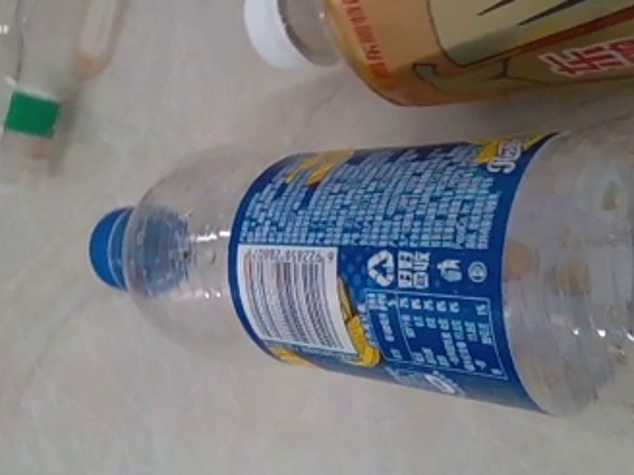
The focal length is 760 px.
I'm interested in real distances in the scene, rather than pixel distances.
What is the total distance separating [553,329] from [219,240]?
0.297ft

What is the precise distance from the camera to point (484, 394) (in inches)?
5.87

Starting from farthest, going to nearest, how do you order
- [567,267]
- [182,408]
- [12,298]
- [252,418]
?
[12,298] > [182,408] > [252,418] > [567,267]

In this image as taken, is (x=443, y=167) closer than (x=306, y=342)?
Yes

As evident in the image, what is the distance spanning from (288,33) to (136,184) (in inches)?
5.80

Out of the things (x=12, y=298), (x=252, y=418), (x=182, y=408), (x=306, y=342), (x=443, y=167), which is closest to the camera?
(x=443, y=167)

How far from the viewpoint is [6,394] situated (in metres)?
0.39

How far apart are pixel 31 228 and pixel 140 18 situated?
0.13 m

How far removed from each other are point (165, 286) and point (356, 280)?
0.07m

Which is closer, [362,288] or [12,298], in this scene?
[362,288]

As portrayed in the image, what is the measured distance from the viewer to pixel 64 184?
1.238ft

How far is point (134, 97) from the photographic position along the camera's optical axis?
0.34 m

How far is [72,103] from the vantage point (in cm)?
38.2

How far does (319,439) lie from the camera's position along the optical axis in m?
0.24

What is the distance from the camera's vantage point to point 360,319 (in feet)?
0.51

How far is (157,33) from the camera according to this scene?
0.34 metres

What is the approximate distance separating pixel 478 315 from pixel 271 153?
0.15 meters

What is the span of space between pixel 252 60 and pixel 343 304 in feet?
0.50

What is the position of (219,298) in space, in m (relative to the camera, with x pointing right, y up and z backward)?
(-0.025, -0.015, -0.193)

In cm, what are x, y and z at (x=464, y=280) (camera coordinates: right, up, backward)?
(2.7, -0.8, -13.7)

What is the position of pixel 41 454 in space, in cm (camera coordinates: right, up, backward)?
(-13.0, -10.3, -35.7)

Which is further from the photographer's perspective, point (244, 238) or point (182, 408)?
point (182, 408)

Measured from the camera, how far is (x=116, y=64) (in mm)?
358
